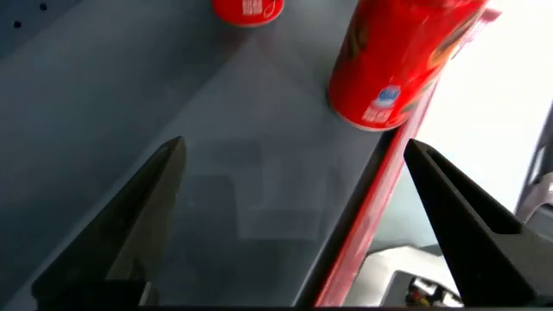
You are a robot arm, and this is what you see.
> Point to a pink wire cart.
not in the image
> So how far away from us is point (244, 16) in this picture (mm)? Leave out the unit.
230
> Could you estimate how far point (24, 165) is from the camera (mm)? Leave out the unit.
179
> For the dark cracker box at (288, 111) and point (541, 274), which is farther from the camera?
dark cracker box not visible
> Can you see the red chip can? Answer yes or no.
yes
